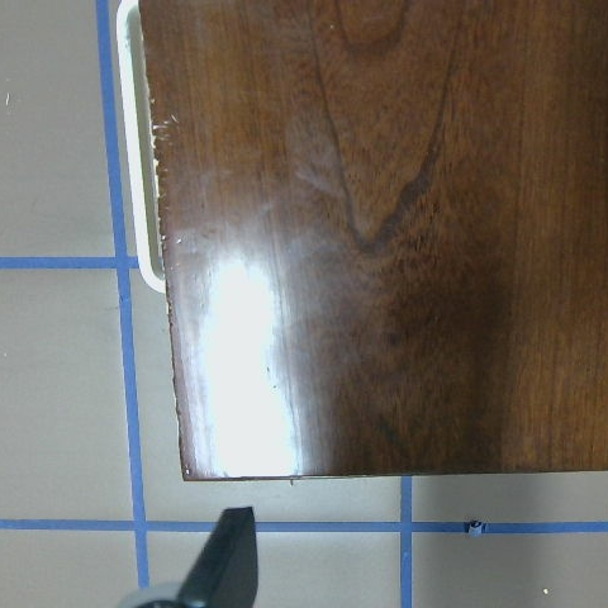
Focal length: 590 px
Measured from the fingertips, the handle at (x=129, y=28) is thirty centimetres away.
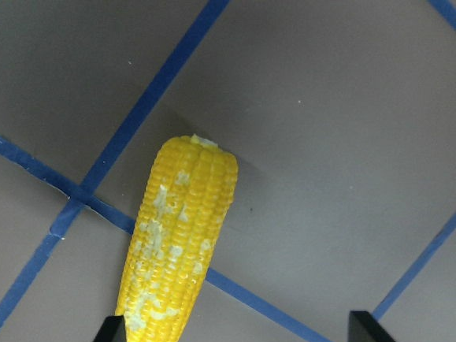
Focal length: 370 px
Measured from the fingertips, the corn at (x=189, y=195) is seven centimetres away.
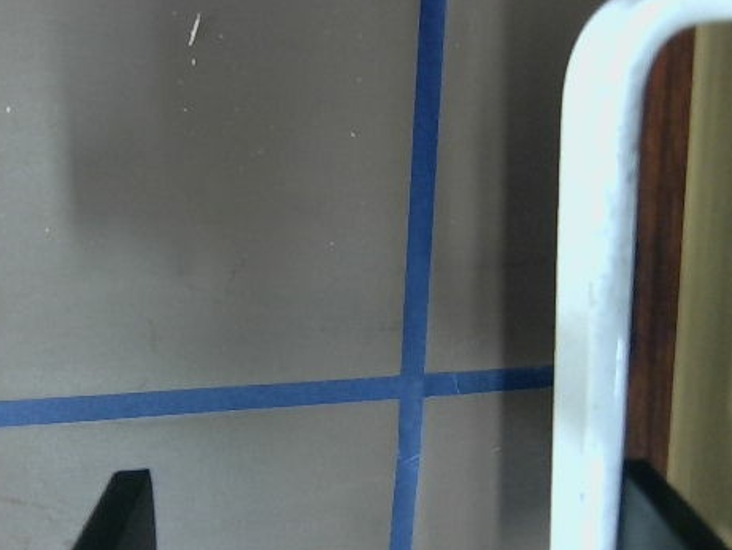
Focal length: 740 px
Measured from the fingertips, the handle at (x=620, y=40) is ten centimetres away.
